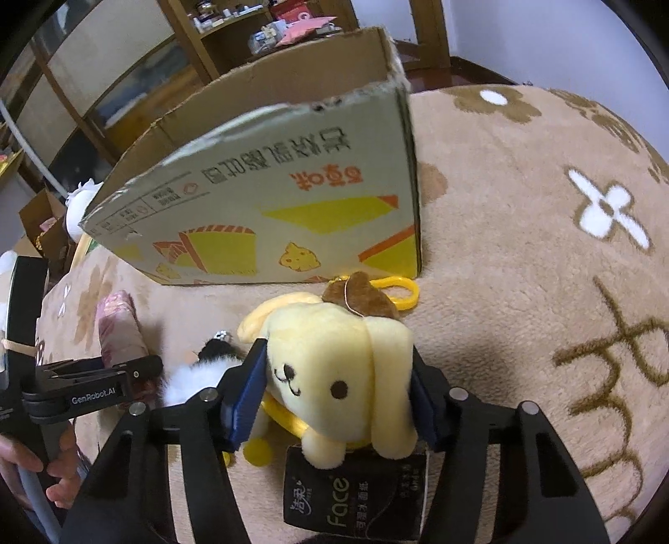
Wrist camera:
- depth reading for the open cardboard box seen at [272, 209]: 10 centimetres
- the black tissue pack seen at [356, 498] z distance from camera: 8 centimetres
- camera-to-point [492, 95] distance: 21 centimetres
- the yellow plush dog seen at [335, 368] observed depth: 8 centimetres
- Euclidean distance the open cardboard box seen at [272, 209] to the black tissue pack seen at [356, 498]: 13 centimetres
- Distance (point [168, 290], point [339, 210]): 20 centimetres
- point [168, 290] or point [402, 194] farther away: point [168, 290]
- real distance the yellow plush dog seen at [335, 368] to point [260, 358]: 3 centimetres
